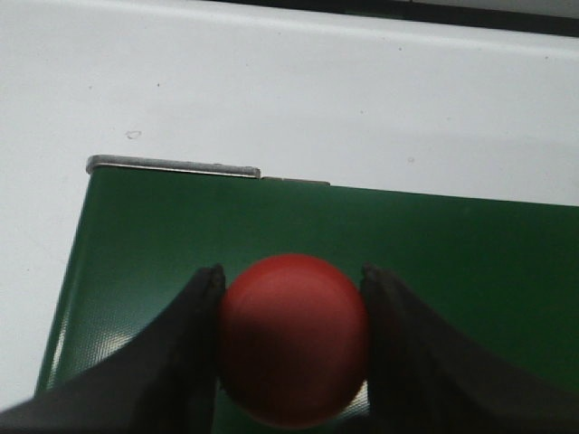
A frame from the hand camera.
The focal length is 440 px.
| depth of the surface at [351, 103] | 30.7 cm |
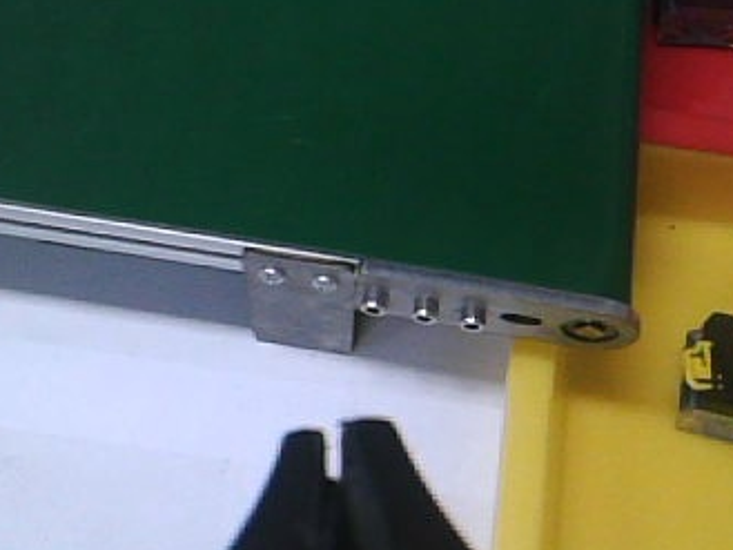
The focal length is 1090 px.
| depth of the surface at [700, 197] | 39.1 cm |
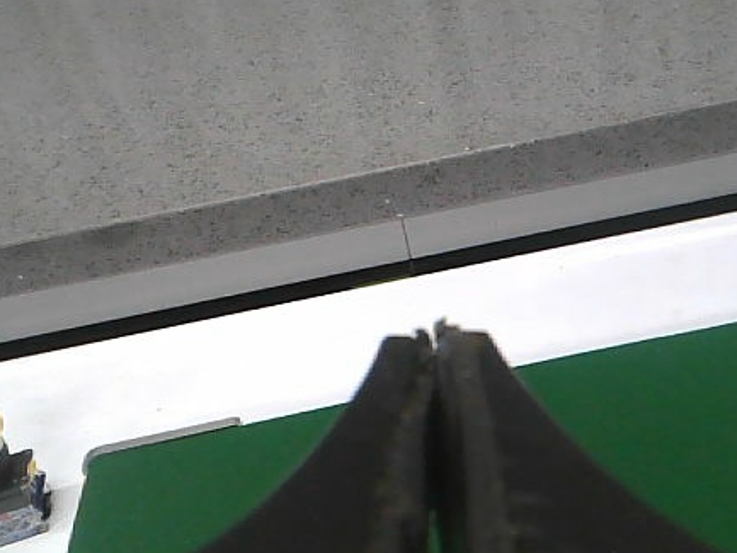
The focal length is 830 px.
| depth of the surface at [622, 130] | 53.2 cm |
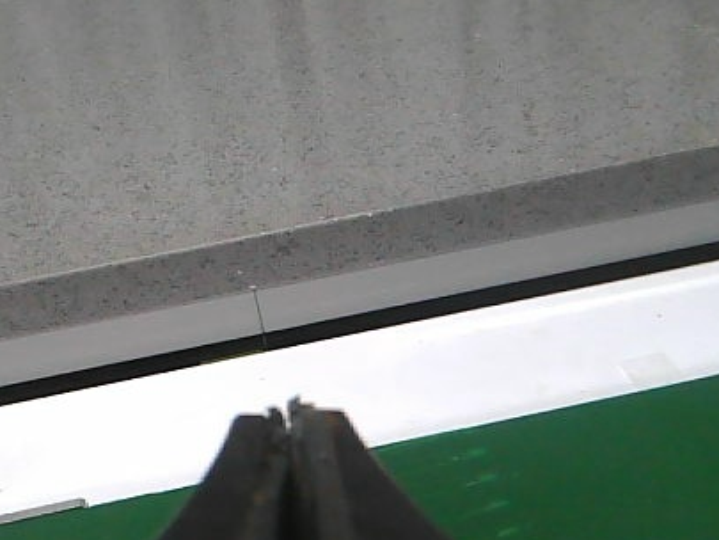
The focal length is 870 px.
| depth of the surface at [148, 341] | 58.1 cm |
